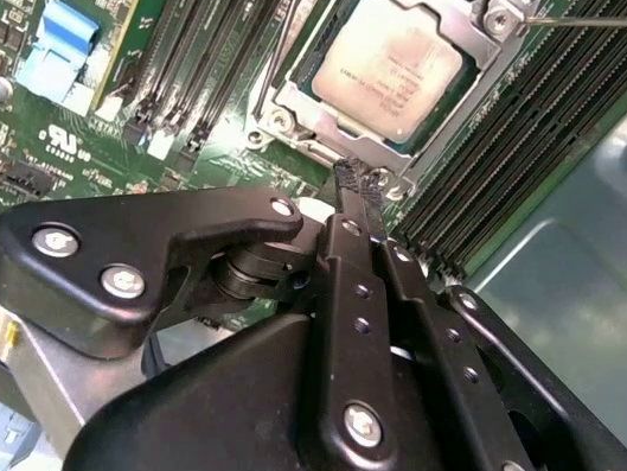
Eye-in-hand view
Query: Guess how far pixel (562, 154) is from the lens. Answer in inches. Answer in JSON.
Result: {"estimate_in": 7.4}
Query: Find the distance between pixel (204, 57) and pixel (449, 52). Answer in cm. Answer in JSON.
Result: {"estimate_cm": 8.6}
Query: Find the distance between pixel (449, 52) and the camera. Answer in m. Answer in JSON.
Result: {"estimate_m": 0.162}
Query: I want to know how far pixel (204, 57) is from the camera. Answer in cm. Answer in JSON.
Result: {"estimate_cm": 16.6}
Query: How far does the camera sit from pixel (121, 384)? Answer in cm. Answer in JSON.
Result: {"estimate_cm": 6.8}
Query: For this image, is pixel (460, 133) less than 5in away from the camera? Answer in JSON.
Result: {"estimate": false}
